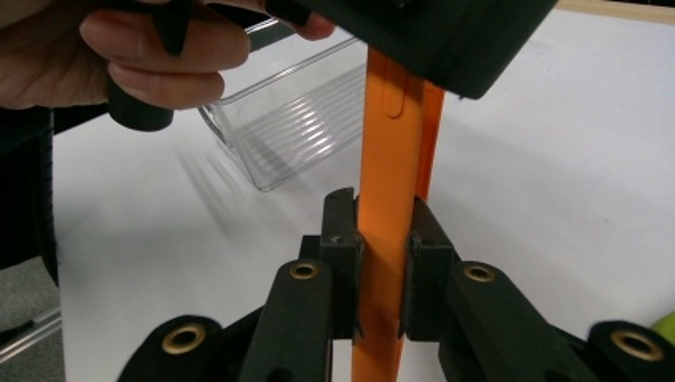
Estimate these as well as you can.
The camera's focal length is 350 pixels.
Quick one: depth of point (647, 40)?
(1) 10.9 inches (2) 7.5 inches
1
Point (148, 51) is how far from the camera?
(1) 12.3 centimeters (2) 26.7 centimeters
1
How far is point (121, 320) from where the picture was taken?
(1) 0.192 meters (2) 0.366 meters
1
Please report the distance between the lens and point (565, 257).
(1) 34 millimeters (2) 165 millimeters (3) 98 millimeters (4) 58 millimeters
2
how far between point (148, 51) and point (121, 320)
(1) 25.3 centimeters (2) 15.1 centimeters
2
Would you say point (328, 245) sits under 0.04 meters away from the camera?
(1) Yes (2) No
2
